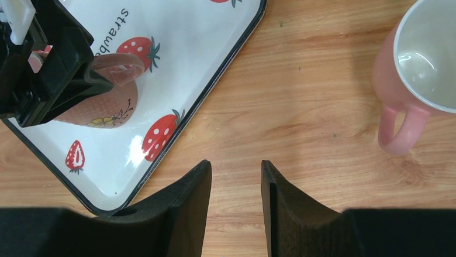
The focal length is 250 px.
1. Across the image, toward the mug near x=434, y=75, which way does the white strawberry tray near x=200, y=26 need to go? Left or right?
right
2. Which way does the white strawberry tray near x=200, y=26 have to go in the picture to reach the mug near x=434, y=75? Up or down?
down
